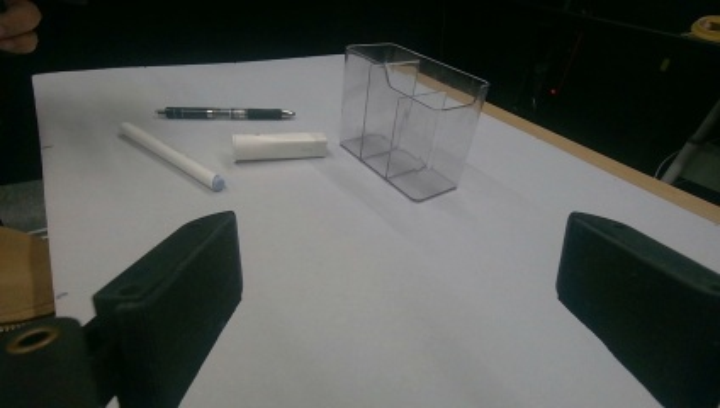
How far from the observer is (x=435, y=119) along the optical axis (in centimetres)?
28.2

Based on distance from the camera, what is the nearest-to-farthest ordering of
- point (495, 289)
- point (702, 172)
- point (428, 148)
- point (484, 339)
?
point (484, 339) < point (495, 289) < point (428, 148) < point (702, 172)

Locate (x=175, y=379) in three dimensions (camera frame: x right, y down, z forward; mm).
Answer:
(-32, 31, 64)

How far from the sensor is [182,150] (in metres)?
0.353

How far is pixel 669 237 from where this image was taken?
325mm

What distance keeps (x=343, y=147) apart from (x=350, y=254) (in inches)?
6.52

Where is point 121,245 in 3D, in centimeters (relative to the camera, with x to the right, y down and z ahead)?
(-15.8, 2.8, 24.3)

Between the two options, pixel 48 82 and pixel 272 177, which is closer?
pixel 272 177

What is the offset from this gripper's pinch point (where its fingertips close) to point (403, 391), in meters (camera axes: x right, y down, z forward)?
(0.013, 0.089, 0.075)

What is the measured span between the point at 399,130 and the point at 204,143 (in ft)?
0.647

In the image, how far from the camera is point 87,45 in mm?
818

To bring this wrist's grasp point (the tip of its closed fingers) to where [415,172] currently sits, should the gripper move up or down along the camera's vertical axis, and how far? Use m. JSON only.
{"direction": "up", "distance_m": 0.033}

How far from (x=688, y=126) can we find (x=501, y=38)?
2.843 ft

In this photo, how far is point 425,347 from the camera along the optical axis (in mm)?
210

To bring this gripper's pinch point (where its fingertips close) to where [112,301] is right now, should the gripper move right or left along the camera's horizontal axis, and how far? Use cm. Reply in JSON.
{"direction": "left", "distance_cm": 4.7}

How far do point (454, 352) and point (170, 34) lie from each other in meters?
0.990

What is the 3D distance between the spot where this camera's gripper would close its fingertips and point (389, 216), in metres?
0.195

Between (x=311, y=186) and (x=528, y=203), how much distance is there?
20.5 centimetres

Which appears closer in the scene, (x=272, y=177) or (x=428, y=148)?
(x=428, y=148)

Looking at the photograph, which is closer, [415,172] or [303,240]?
[303,240]

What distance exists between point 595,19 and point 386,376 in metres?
1.351

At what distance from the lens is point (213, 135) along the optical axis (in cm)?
38.7

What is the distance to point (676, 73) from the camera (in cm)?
146.4

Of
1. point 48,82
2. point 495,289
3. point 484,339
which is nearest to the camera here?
point 484,339

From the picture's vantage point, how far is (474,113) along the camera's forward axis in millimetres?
304

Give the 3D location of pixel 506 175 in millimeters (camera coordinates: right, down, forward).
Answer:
(155, -29, 387)

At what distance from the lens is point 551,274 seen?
27.2 cm
